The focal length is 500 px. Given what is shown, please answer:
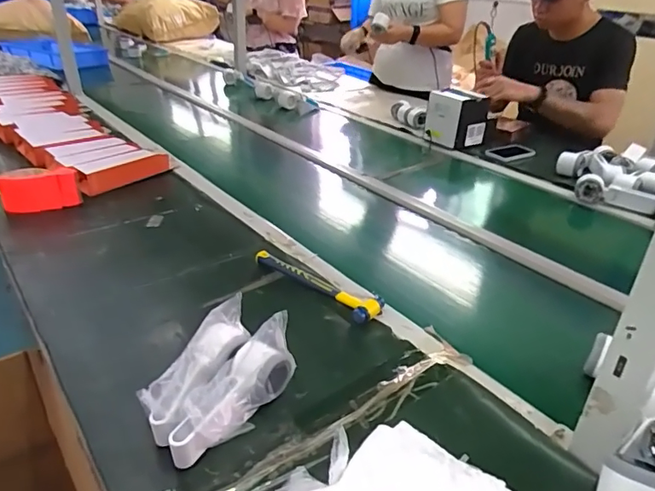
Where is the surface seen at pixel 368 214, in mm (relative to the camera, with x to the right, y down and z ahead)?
(183, -140, 2251)

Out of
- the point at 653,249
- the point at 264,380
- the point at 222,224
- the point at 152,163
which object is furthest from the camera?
the point at 152,163

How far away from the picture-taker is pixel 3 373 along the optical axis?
78.6cm

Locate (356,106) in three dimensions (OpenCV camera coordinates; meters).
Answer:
(0.106, -0.514, 1.850)

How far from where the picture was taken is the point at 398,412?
0.580 m

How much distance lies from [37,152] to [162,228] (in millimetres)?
460

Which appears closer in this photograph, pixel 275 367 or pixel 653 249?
pixel 653 249

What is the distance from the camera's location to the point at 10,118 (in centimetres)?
137.6

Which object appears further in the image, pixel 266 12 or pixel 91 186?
pixel 266 12

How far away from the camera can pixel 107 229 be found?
95.7 centimetres

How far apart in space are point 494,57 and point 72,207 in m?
1.294

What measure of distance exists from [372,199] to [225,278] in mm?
1462

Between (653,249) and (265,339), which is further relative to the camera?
(265,339)

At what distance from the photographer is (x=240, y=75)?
78.29 inches

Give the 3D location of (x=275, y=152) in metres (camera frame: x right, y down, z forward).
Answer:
(-0.180, -0.321, 1.716)

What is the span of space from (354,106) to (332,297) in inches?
49.42

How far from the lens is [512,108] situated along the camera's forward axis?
6.034ft

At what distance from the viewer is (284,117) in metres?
1.809

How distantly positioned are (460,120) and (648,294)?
1041 mm

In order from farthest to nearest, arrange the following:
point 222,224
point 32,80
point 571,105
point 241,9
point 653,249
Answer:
point 241,9 > point 32,80 > point 571,105 > point 222,224 > point 653,249

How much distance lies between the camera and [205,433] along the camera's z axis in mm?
515

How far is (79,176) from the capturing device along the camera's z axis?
105.3 centimetres

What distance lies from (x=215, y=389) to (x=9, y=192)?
2.344ft
